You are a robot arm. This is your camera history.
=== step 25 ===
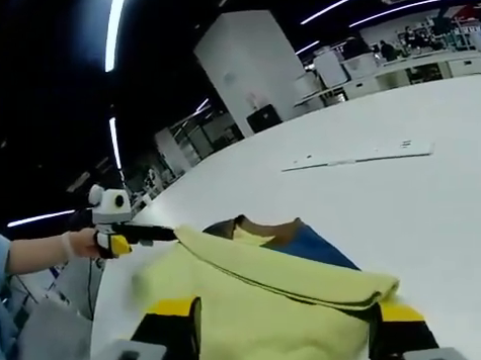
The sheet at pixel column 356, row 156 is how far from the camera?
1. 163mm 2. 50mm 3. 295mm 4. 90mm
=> 3.
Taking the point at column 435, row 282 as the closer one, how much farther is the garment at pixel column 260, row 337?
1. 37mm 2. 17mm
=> 1.
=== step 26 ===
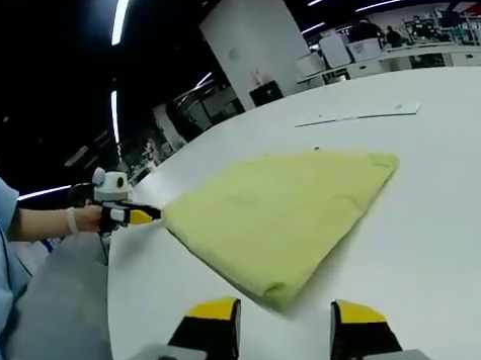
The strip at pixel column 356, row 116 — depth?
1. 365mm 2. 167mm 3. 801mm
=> 1.
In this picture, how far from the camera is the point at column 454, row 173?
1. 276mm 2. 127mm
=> 2.
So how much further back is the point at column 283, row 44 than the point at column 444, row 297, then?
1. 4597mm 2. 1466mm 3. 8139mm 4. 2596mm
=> 4.
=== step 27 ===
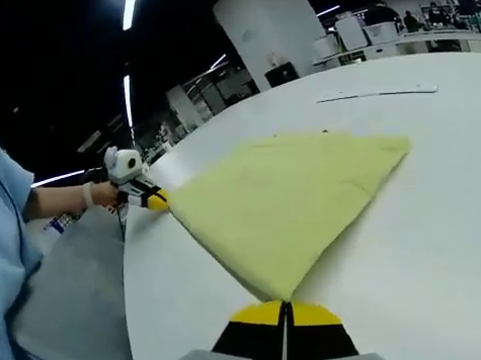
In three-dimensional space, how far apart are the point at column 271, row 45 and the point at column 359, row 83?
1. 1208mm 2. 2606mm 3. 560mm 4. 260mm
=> 2.
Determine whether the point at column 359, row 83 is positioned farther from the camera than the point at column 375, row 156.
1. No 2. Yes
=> 2.
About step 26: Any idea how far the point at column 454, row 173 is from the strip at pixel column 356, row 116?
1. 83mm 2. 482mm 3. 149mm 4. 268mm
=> 4.
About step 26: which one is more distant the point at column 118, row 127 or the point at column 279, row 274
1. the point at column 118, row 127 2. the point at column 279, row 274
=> 1.
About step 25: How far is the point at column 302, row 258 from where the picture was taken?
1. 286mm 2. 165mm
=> 2.
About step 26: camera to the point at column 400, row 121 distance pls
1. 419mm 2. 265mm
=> 2.
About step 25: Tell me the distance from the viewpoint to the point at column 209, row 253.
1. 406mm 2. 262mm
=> 2.
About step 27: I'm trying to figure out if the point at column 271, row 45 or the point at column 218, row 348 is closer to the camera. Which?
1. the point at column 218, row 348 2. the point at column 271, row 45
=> 1.
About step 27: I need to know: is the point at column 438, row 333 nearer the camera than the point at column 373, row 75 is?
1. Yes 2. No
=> 1.
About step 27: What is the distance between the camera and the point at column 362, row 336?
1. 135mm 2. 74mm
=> 2.
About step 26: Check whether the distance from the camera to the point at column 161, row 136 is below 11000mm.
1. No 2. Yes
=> 2.
